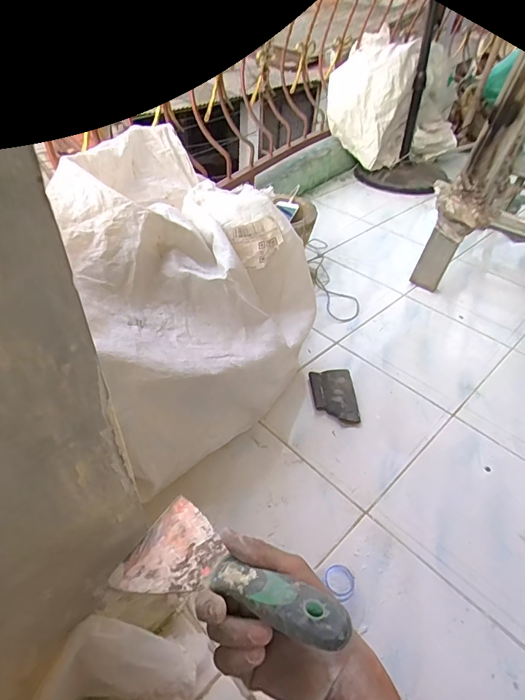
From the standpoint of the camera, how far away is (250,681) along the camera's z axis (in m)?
0.31

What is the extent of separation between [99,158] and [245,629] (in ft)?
2.81

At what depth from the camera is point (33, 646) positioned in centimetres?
37.1

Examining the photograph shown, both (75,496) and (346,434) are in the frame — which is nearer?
(75,496)

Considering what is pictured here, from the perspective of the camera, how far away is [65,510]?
0.31 metres

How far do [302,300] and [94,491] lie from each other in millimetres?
603

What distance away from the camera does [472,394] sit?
87.8cm

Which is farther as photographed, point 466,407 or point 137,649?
point 466,407

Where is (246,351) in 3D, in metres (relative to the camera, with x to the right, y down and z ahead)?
(-0.026, 0.002, 0.698)

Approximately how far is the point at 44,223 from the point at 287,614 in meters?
0.27

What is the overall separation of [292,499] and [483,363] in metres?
0.57

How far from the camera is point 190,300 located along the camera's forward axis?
74.0 centimetres

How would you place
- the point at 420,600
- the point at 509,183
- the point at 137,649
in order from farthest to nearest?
the point at 509,183
the point at 420,600
the point at 137,649

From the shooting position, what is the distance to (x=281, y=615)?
0.27 m

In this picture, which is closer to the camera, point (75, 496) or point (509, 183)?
point (75, 496)

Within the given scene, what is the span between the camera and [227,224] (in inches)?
33.56

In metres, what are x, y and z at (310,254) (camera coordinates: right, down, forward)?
(0.151, -0.299, 1.323)

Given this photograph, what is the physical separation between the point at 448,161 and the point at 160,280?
4.609 ft

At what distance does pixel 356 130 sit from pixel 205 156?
2.213ft

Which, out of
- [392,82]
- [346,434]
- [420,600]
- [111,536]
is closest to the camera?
[111,536]

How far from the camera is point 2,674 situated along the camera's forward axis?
356 millimetres

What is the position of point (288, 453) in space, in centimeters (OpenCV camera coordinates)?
(4.8, 19.2, 78.5)

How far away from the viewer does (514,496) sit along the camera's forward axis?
28.31 inches
